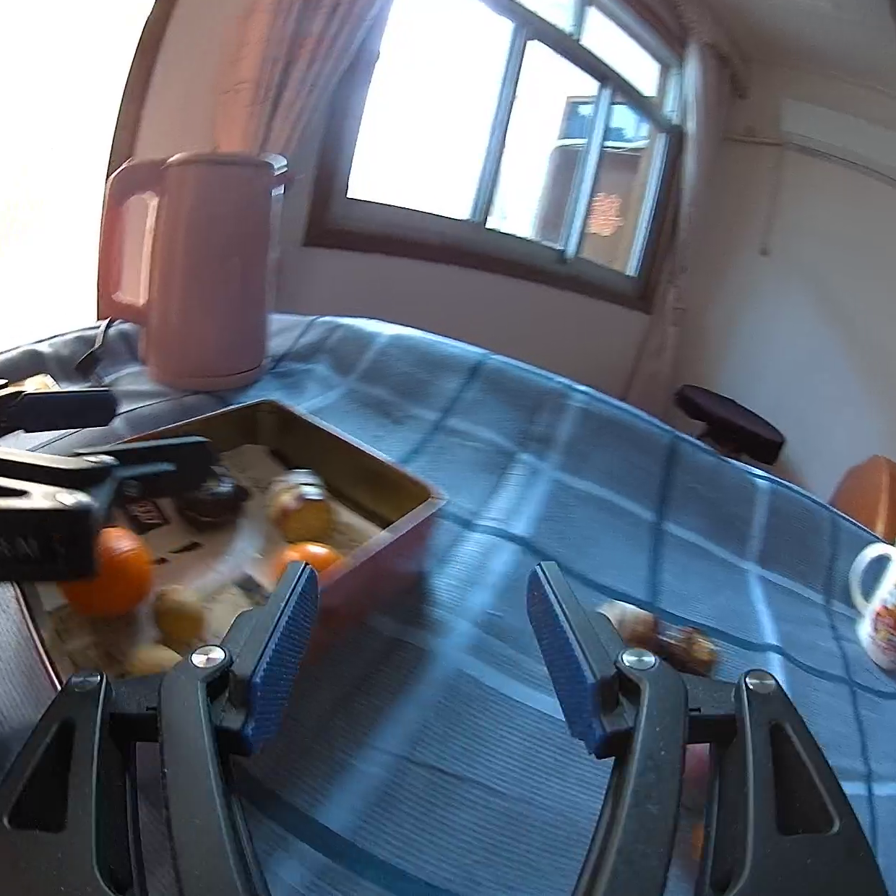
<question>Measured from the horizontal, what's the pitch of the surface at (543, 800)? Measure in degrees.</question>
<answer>Roughly 0 degrees</answer>
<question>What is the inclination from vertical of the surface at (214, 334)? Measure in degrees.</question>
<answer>Roughly 13 degrees</answer>
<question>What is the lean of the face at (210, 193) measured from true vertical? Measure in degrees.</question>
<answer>Roughly 5 degrees</answer>
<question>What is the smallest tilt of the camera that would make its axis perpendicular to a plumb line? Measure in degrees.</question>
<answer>Roughly 27 degrees</answer>
